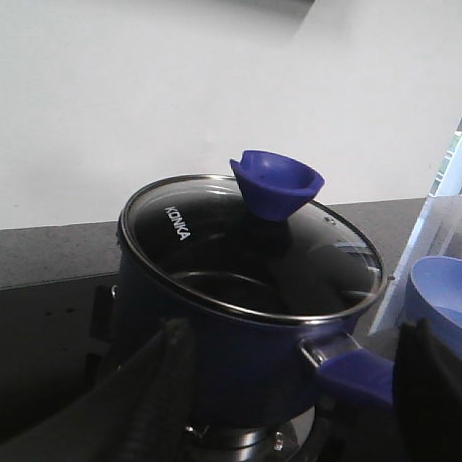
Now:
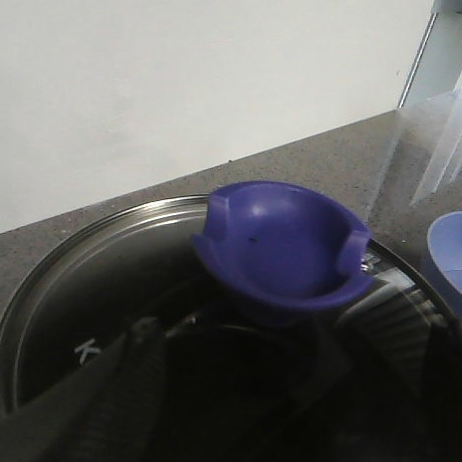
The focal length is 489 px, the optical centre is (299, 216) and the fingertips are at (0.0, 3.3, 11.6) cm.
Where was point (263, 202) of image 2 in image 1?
[271, 161]
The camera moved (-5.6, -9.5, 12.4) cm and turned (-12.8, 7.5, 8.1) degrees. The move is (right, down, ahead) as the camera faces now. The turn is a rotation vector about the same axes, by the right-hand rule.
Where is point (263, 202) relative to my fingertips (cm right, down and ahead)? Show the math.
Match in image 1: (271, 161)
Lens distortion: small
Without the rotation = (271, 161) rotated by (12.8, -7.5, -8.1) degrees = (187, 53)
Disparity in y = 53 − 202 = -149 px
Pixels from centre = 53 − 216 = -163 px
Depth = (focal length × move down − pixels from centre × move ahead) ÷ disparity = (489 × (-9.5) − (-163) × 12.4) ÷ (-149) = (-4645.5 − (-2021.2)) ÷ (-149) = -2624.3 ÷ (-149) = 17.6 cm
Right of the camera = (x − centre x) × depth ÷ focal length = (263 − 299) × 17.6 ÷ 489 = -1.3 cm
Down from the camera = (y − centre y) × depth ÷ focal length = (202 − 216) × 17.6 ÷ 489 = -0.5 cm
From the fingertips = (right, down, depth) − fingertips = (-1.3, -0.5, 17.6) − (0.0, 3.3, 11.6) = (-1.3, -3.8, 6.0) cm
Between the fingers? no
